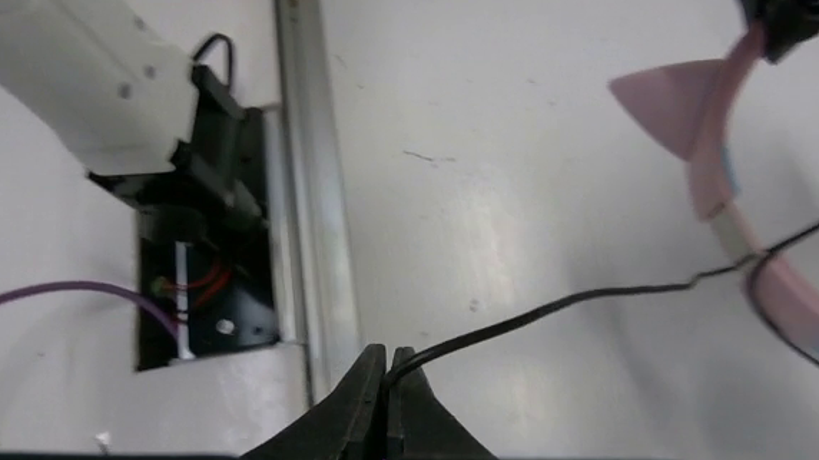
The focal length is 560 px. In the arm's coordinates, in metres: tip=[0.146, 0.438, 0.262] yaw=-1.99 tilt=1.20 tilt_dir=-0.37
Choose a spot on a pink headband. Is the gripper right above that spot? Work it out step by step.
Pink headband: at (680, 103)
Where the gripper would land: (446, 430)
Gap right in the picture ~ 0.114 m
Gap up in the picture ~ 0.124 m
Picture right, in the arm's axes = (cos(yaw), sin(yaw)) = (cos(-1.99), sin(-1.99)) = (-0.407, -0.913)
Picture up, in the arm's axes = (-sin(yaw), cos(yaw)) = (0.913, -0.407)
Move = gap right * picture right + gap up * picture up = 0.114 * (-0.407, -0.913) + 0.124 * (0.913, -0.407) = (0.067, -0.155) m
Target = tip + move = (0.146, 0.438) + (0.067, -0.155) = (0.213, 0.283) m
Length of the move = sqrt(0.067**2 + (-0.155)**2) = 0.169 m
Lined up (within 0.02 m)? 0.169 >= 0.02, so no
